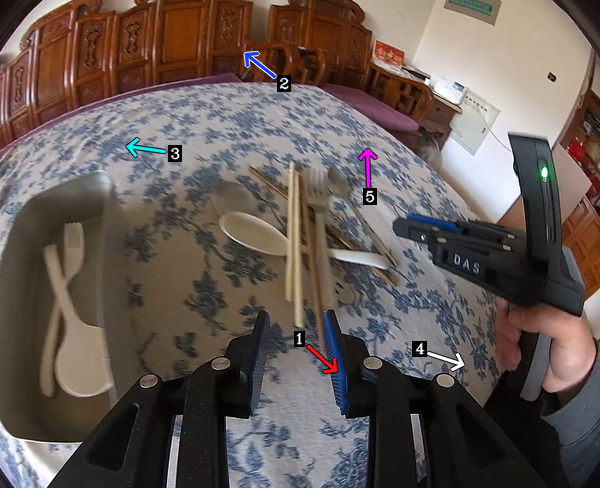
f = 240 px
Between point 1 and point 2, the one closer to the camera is point 1.
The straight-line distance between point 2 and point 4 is 134.9 centimetres.
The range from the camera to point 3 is 27.3 centimetres.
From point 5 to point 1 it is 39.3 centimetres.
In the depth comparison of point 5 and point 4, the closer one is point 4.
